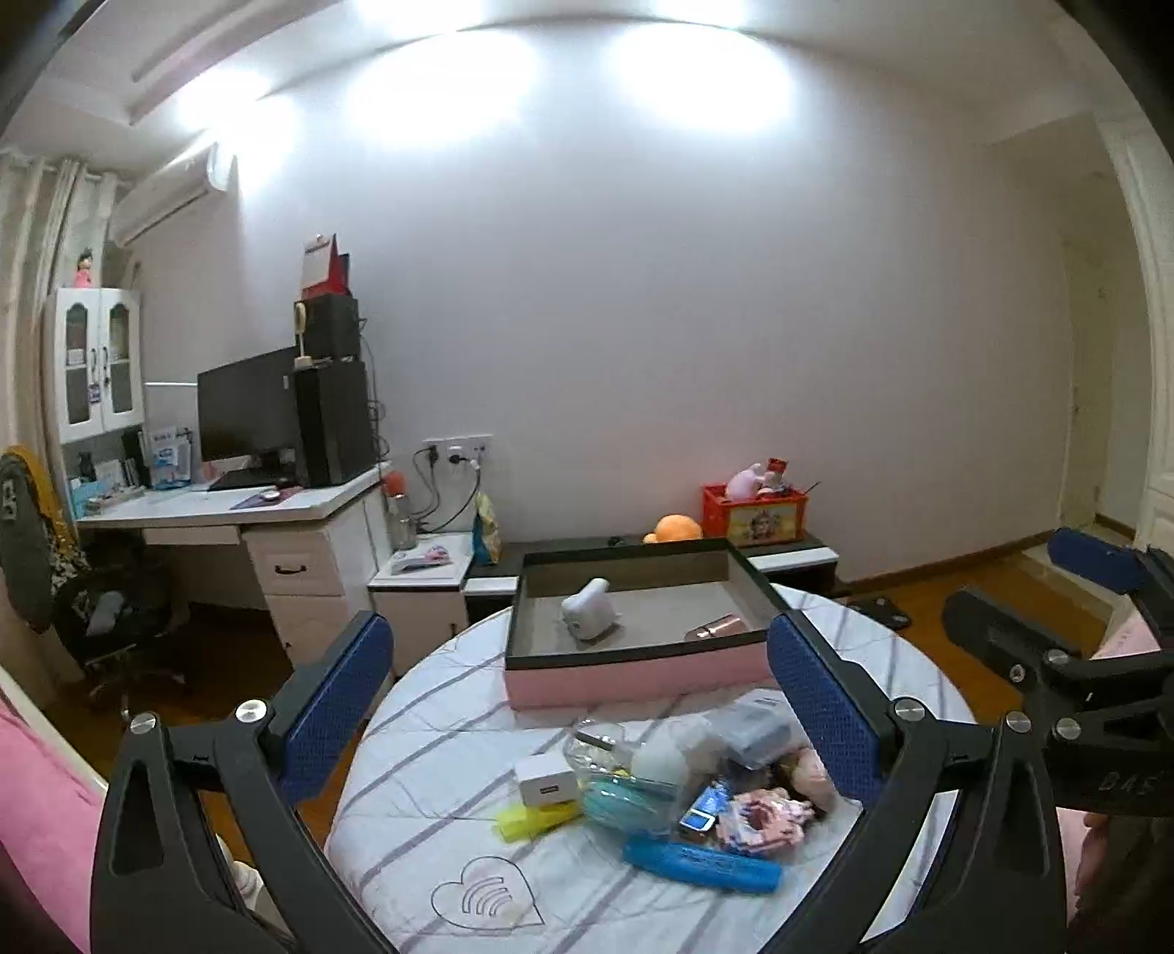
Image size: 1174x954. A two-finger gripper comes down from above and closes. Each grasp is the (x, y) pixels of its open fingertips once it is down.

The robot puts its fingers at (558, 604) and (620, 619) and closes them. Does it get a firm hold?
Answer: Yes

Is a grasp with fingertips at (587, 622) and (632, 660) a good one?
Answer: No

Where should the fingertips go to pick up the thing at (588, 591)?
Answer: [[550, 618], [623, 607]]

